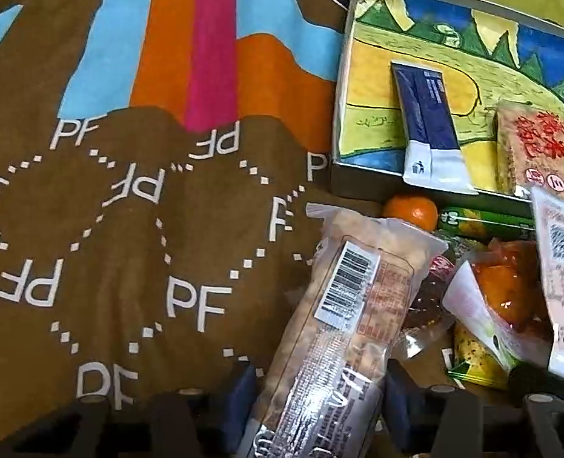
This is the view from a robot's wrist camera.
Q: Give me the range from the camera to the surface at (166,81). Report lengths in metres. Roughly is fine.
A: 0.30 m
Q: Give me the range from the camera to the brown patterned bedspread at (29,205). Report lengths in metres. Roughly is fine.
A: 0.21 m
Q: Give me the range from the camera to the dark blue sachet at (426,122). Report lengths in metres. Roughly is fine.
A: 0.29 m
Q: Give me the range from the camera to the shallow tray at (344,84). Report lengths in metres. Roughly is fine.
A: 0.32 m
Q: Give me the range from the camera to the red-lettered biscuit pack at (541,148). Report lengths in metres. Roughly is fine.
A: 0.30 m
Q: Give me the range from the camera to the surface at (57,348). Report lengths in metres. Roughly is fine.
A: 0.17 m
